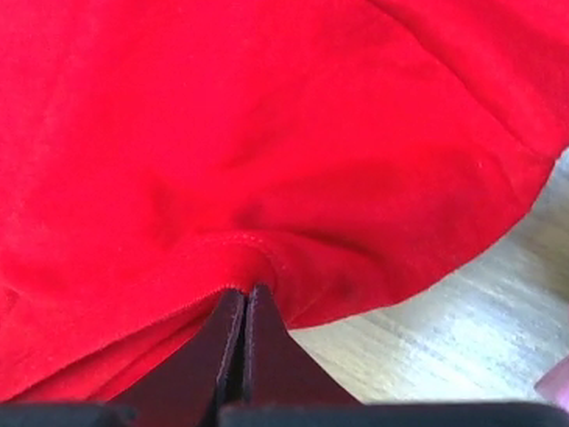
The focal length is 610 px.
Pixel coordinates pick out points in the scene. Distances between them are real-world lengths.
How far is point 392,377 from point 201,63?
12.9cm

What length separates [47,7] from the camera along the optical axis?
221 mm

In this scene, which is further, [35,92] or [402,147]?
[35,92]

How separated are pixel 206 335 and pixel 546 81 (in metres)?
0.129

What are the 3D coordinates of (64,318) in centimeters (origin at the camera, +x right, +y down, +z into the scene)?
(-8.4, 4.0, 23.2)

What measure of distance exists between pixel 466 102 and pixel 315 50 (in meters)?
0.050

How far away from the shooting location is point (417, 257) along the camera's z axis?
0.196m

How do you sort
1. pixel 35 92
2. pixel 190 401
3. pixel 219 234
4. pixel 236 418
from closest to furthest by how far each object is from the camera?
pixel 236 418, pixel 190 401, pixel 219 234, pixel 35 92

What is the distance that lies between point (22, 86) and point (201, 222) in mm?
90

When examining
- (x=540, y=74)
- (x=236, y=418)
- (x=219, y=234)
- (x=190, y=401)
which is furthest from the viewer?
(x=219, y=234)

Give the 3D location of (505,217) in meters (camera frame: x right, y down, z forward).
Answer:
(0.068, 0.001, 0.190)

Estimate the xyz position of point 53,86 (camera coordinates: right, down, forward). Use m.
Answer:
(-0.085, -0.047, 0.224)

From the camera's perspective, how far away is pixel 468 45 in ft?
0.589

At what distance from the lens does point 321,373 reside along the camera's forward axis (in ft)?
0.299

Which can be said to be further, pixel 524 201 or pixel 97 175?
pixel 97 175

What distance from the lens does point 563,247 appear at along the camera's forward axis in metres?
0.194

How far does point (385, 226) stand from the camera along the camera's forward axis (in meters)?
0.194

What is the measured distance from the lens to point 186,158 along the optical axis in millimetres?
213

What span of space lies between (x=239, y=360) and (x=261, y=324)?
1.1 centimetres

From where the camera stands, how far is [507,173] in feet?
0.615

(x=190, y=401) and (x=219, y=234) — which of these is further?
(x=219, y=234)

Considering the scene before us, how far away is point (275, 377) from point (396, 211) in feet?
0.368

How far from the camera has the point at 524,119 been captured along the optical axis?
0.179 m
